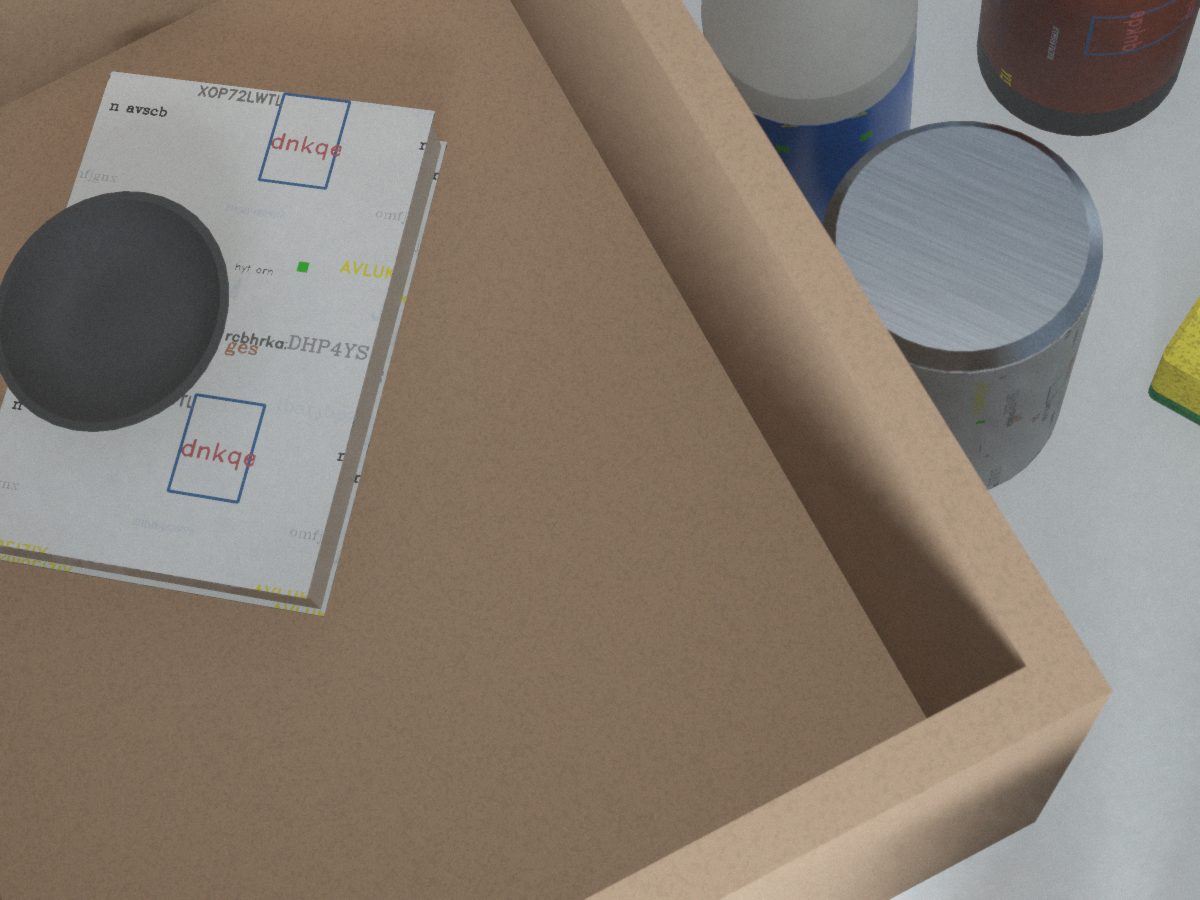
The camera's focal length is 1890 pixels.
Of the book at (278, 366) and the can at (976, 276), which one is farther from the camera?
book
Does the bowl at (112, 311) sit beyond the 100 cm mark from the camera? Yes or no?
no
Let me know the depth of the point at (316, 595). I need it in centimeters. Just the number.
59.1
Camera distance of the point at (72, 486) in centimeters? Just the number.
59.9
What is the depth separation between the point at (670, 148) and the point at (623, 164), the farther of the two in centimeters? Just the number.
9.7
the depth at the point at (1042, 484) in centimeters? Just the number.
58.7
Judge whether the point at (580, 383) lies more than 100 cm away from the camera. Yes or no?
no
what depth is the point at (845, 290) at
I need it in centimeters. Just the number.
43.3
